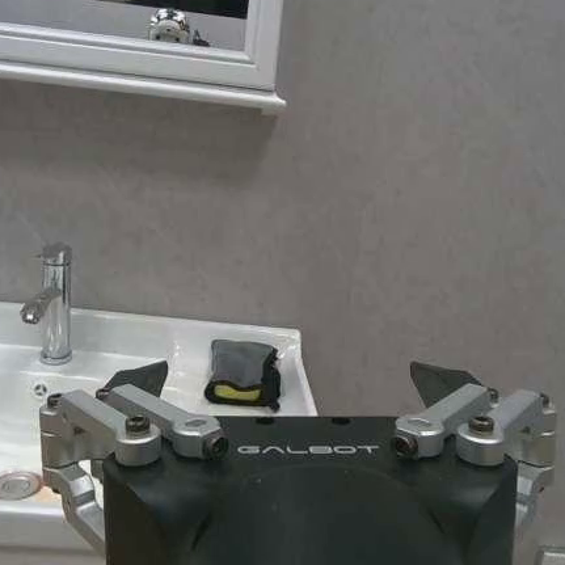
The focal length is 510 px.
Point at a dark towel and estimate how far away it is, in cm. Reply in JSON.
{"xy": [241, 372], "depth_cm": 75.5}
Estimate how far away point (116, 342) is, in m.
0.874
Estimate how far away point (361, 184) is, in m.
0.879
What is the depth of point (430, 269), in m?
0.912
